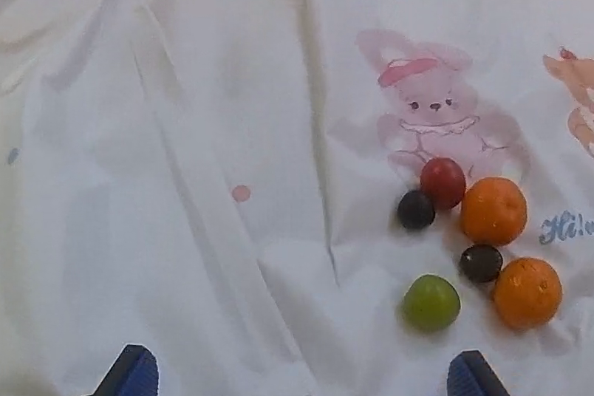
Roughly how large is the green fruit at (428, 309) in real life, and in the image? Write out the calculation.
Physical size ≈ 3.2 cm
Edge pixels: (417, 331), (444, 279)
Apparent size = √((444 − 417)² + (331 − 279)²) = 59 px
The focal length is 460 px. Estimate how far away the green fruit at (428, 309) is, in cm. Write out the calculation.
Distance = focal length × physical size / apparent size = 460 × 3.2 / 59 = 24.9 cm
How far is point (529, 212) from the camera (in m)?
0.284
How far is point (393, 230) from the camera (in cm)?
27.1
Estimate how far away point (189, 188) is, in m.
0.249
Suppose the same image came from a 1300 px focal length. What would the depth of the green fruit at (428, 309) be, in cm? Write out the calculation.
Distance = focal length × physical size / apparent size = 1300 × 3.2 / 59 = 70.5 cm
